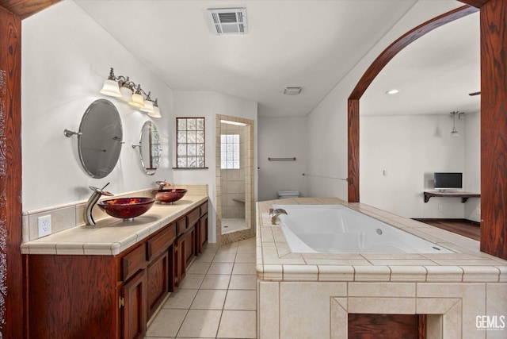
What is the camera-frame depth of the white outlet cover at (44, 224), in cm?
143.6
